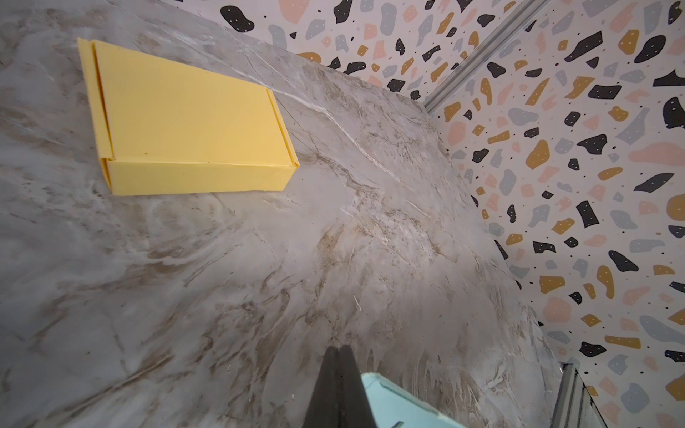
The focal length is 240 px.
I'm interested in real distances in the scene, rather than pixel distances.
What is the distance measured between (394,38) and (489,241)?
476 mm

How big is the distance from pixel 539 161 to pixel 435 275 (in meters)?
0.438

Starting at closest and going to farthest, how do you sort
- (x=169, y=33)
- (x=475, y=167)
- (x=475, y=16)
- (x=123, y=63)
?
(x=123, y=63) < (x=169, y=33) < (x=475, y=16) < (x=475, y=167)

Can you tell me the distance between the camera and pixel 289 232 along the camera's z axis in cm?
26.6

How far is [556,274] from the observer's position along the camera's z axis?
0.582 meters

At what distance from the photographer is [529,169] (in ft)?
1.958

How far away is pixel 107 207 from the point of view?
7.21 inches

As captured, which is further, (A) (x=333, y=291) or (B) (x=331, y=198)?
(B) (x=331, y=198)

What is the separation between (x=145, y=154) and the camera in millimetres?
172

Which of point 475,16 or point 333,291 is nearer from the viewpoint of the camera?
point 333,291

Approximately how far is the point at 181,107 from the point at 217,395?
0.214 m

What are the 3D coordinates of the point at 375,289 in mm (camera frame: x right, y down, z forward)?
(48, 77, 307)

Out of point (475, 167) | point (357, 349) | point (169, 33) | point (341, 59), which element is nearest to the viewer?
point (357, 349)

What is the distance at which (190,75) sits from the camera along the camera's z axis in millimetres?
219

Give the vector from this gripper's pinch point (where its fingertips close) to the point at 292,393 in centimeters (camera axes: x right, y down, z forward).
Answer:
(-3.9, 8.4, 11.1)

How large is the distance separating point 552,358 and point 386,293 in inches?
19.76

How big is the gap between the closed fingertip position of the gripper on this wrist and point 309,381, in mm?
150

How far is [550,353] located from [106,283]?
2.506ft

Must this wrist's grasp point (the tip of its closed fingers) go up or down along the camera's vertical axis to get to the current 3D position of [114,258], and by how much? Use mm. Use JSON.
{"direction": "up", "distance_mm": 28}

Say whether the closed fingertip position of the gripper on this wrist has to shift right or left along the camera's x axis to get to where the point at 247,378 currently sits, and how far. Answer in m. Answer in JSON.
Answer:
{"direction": "left", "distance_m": 0.071}

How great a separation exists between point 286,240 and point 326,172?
0.404ft

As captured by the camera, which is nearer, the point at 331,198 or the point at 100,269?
the point at 100,269

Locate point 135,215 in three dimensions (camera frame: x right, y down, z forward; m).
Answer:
(-0.161, -0.007, 0.191)

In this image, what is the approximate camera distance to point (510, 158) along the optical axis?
2.036ft

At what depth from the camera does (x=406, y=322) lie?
0.315m

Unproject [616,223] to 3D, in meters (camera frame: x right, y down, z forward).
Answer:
(0.586, -0.004, 0.506)

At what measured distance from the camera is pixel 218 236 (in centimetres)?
22.1
